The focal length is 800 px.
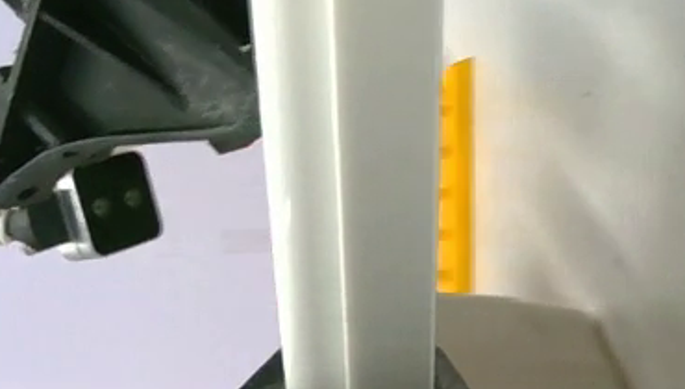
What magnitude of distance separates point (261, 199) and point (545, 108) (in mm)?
438

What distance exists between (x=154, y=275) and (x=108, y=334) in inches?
3.78

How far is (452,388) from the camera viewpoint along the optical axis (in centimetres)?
11.2

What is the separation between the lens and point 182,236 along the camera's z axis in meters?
0.87

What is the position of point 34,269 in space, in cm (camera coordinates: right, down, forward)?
(-32.4, 8.1, 86.4)

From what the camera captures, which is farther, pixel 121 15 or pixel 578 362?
pixel 578 362

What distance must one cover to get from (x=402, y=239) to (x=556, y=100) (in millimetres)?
401

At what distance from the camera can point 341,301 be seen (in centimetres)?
8.8

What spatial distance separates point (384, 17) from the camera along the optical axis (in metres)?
0.08

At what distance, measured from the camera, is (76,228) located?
0.35m

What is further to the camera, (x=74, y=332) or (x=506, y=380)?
(x=74, y=332)

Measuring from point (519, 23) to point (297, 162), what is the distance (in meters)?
0.47

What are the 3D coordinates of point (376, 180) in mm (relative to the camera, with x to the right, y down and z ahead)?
(4, -1, 82)

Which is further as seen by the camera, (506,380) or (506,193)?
(506,193)

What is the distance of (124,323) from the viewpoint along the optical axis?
909 millimetres

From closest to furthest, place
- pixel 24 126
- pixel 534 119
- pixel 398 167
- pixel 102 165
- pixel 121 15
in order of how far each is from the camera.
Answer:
pixel 398 167
pixel 121 15
pixel 24 126
pixel 102 165
pixel 534 119

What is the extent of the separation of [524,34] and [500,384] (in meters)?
0.25

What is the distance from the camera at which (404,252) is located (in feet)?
0.28

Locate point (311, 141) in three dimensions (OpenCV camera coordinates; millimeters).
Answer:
(-3, -5, 83)

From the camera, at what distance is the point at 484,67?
58.9 cm

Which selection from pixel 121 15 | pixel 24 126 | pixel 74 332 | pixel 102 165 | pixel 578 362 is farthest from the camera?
pixel 74 332

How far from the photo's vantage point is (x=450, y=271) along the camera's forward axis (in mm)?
615
